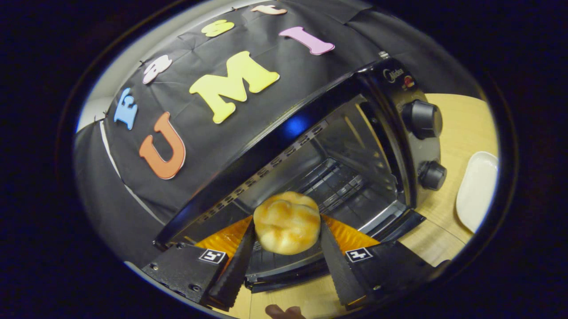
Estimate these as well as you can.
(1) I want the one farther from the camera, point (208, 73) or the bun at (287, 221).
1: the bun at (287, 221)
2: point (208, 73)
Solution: 2: point (208, 73)
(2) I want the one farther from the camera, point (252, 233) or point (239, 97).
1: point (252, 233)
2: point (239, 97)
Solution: 2: point (239, 97)
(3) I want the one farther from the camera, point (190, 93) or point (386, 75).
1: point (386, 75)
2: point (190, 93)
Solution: 2: point (190, 93)
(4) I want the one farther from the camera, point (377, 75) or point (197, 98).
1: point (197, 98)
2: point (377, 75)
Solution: 1: point (197, 98)
